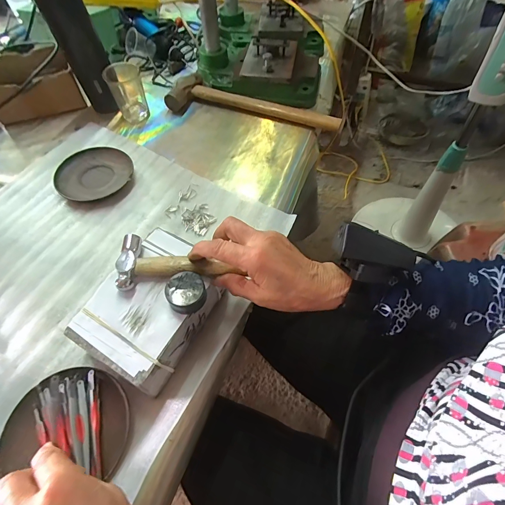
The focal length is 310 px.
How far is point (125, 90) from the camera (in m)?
0.54
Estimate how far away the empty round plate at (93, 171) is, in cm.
48.5
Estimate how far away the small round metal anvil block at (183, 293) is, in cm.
31.0
